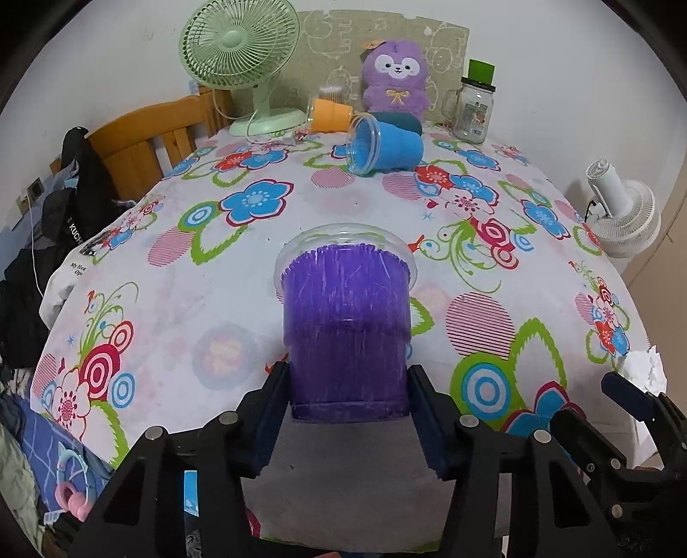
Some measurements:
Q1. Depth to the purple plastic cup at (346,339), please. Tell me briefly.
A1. Depth: 9.8 centimetres.

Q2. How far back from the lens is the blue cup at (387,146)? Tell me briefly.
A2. Approximately 26.3 centimetres.

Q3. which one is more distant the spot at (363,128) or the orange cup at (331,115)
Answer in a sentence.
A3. The orange cup at (331,115) is the farther one.

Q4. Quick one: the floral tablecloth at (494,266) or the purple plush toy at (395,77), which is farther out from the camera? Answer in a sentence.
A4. It would be the purple plush toy.

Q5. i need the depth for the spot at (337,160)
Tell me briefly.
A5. Close to 32.9 centimetres.

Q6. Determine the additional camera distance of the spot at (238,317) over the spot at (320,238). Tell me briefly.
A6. By about 5.8 centimetres.

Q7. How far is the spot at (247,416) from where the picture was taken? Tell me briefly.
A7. Estimated at 7.8 centimetres.

